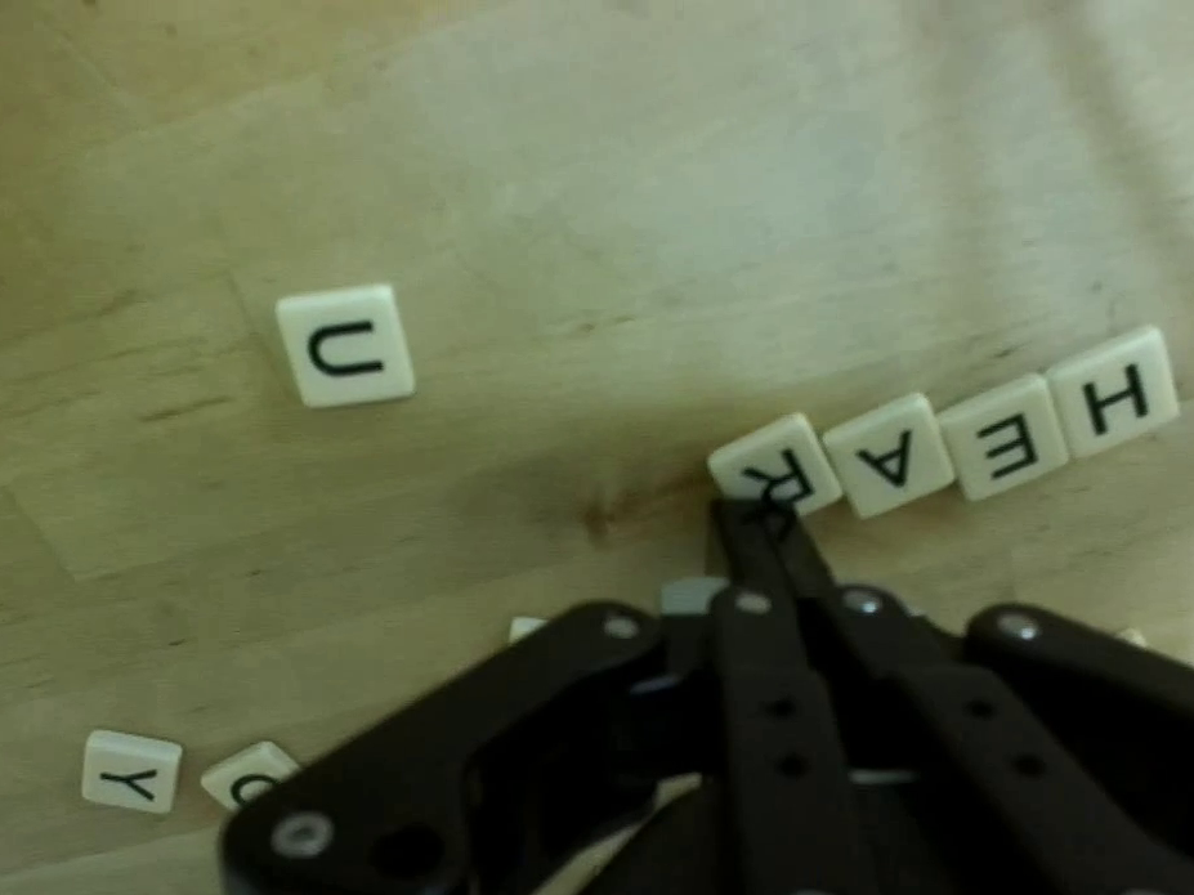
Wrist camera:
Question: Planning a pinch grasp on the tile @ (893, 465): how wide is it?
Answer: 1.8 centimetres

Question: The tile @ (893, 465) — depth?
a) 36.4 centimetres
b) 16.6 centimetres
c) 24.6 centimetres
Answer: b)

